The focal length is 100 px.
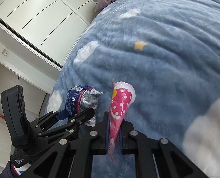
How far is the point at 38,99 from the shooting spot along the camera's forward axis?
6.194 ft

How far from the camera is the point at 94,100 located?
172mm

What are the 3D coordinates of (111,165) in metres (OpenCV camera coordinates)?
(0.001, 0.125, 0.125)

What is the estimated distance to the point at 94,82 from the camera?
23.6 centimetres

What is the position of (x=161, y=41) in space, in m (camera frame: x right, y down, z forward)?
(0.102, -0.095, 0.158)

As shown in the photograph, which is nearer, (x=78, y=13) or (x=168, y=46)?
(x=168, y=46)

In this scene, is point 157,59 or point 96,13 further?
point 96,13

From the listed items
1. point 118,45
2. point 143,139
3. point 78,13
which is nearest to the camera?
point 143,139

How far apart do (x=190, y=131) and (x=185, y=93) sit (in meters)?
0.051

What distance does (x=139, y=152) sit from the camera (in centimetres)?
5.2

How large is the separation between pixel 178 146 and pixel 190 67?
0.114 meters

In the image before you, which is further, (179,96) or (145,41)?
(145,41)

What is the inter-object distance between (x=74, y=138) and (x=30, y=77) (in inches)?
57.17

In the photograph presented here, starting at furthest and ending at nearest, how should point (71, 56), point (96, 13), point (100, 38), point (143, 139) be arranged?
1. point (96, 13)
2. point (71, 56)
3. point (100, 38)
4. point (143, 139)

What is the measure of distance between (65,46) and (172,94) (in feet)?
3.512

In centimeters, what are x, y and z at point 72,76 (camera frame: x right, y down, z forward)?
(-13.8, -4.7, 34.1)

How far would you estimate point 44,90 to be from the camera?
1246mm

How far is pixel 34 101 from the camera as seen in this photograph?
5.820 feet

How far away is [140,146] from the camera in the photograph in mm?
58

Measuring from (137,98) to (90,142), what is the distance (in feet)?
0.343

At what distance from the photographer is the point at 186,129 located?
87 millimetres

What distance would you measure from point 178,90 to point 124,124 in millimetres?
88

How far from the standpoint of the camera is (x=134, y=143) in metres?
0.066
